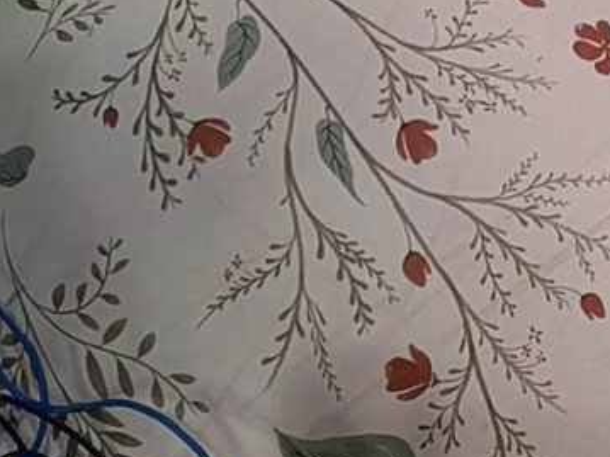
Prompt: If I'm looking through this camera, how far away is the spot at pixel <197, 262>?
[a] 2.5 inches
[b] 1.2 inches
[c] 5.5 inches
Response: c

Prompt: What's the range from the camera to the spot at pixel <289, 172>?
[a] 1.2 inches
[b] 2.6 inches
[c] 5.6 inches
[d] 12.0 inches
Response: c

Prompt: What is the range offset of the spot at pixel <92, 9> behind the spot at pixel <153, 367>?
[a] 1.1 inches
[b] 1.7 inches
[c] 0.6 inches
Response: a

